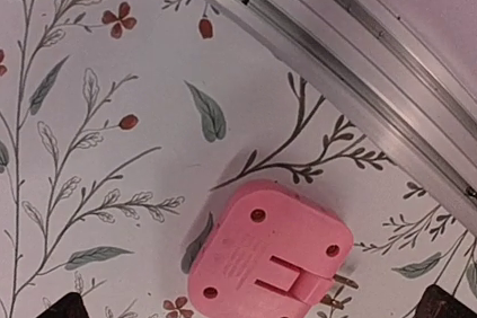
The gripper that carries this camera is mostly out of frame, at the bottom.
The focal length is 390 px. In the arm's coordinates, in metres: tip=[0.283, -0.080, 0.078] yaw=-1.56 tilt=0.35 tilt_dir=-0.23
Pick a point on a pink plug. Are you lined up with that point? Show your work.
Pink plug: pixel (272, 256)
Going straight down, the gripper lands at: (239, 240)
Error right in the image ≈ 0.014 m
Error up in the image ≈ -0.009 m
Image right, in the arm's axes = (cos(yaw), sin(yaw)) = (cos(-1.56), sin(-1.56)) = (0.011, -1.000)
Image up, in the arm's axes = (-sin(yaw), cos(yaw)) = (1.000, 0.011)
Move = error right * image right + error up * image up = 0.014 * (0.011, -1.000) + (-0.009) * (1.000, 0.011) = (-0.009, -0.014) m
Target = tip + move = (0.283, -0.080) + (-0.009, -0.014) = (0.274, -0.094) m
Length of the move = sqrt((-0.009)^2 + (-0.014)^2) = 0.017 m
Lined up (within 0.02 m)? 0.017 < 0.02, so yes
